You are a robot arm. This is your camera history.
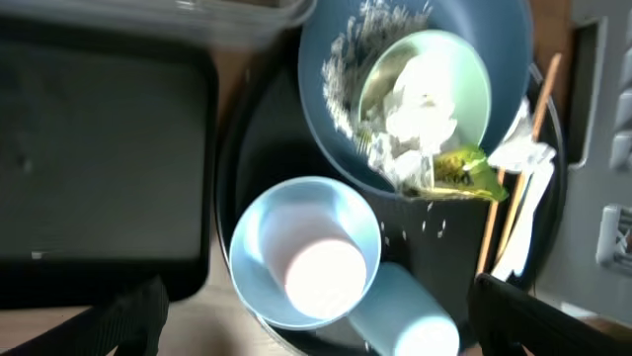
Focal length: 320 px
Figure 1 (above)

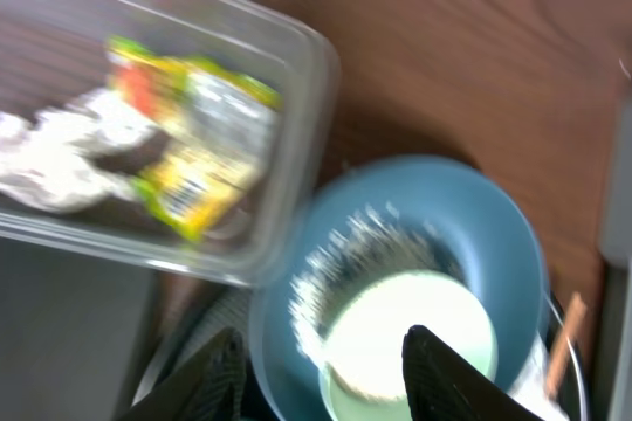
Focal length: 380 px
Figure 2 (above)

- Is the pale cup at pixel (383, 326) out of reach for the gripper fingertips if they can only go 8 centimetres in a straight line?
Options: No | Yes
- Yes
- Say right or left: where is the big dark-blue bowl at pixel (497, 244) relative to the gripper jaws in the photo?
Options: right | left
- right
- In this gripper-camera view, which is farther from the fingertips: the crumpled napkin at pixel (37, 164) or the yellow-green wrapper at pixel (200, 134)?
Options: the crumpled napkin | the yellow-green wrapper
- the crumpled napkin
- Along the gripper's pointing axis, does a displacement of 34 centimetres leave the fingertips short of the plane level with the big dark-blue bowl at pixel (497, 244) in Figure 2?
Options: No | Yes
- No
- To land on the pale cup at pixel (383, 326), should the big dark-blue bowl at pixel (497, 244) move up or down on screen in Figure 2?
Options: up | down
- down
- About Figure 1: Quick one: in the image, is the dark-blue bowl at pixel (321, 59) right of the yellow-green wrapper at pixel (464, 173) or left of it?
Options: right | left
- left
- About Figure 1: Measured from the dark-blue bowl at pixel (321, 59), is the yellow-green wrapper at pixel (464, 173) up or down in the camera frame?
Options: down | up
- down
